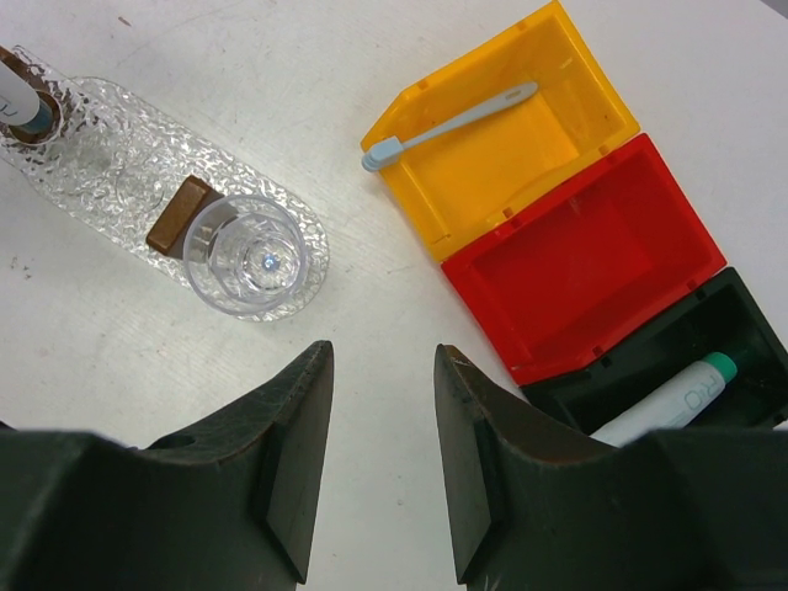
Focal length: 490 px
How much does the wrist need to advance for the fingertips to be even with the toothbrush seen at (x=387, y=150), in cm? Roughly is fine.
approx. 23 centimetres

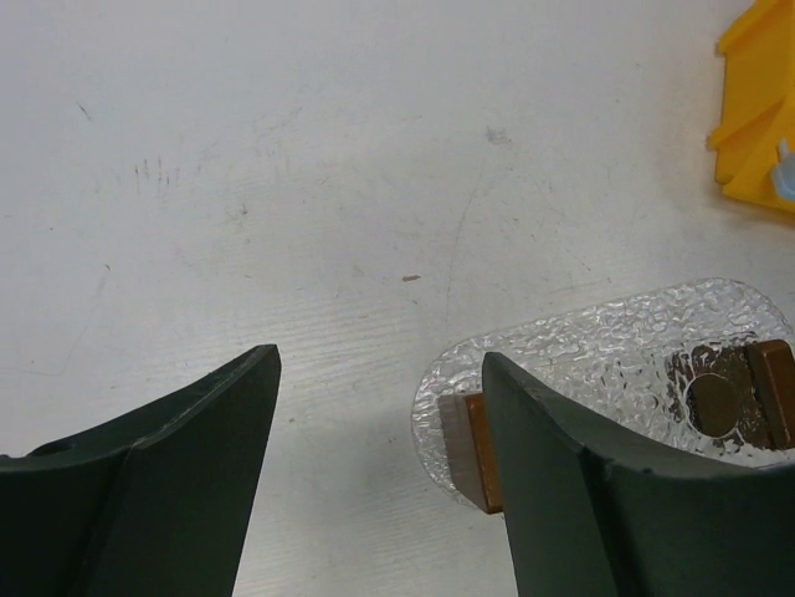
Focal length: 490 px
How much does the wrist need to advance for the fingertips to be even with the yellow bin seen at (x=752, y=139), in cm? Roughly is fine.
approx. 22 centimetres

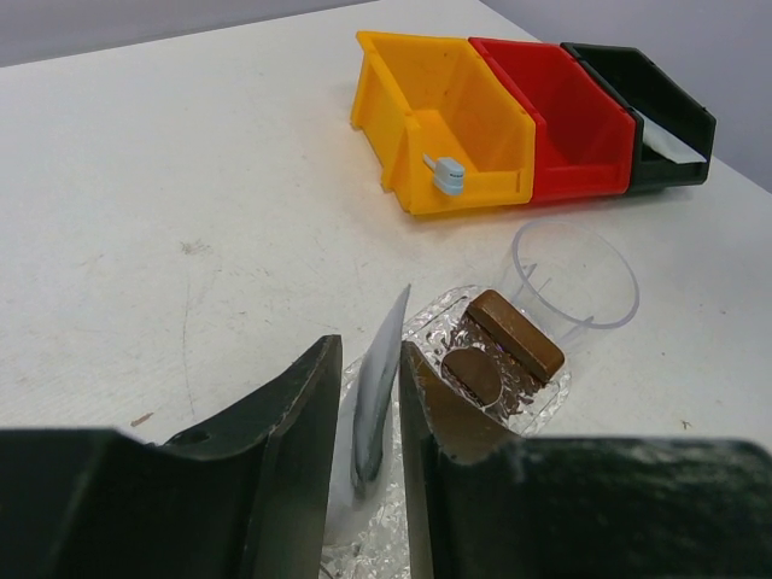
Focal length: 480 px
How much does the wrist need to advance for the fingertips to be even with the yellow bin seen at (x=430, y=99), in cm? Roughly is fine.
approx. 40 centimetres

